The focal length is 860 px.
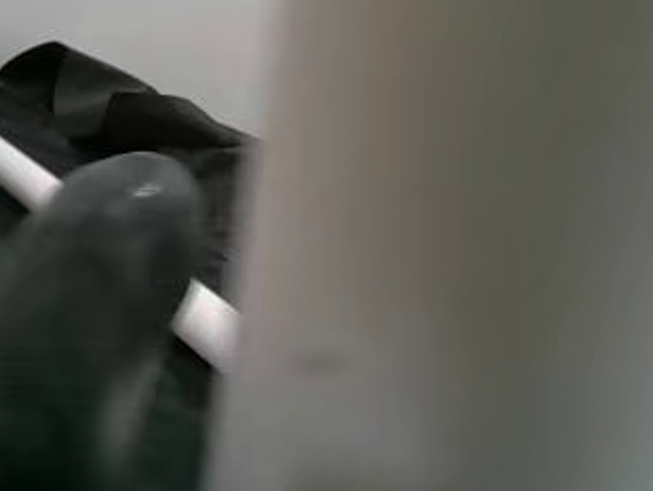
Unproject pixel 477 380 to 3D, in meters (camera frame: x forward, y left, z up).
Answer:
(0.063, -0.011, -0.010)

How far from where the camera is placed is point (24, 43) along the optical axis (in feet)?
2.249

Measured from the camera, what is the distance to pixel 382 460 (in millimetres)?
65

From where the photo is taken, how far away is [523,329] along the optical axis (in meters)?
0.062

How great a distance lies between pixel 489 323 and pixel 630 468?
0.056ft

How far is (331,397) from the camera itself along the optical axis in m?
0.063

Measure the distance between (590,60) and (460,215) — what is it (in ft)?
0.045

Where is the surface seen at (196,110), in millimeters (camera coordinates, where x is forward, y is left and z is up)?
(735, 114, 118)

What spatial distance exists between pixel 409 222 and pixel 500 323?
0.010 metres

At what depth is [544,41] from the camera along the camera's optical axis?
0.050 meters

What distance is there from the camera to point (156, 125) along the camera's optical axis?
72.1 centimetres

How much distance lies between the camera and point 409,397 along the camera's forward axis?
2.50 inches

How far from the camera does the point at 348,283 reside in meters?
0.062

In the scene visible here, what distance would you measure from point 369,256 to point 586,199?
1.5 centimetres

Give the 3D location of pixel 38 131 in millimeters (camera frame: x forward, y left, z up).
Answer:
(689, 240, 94)

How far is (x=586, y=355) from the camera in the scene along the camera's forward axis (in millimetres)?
64
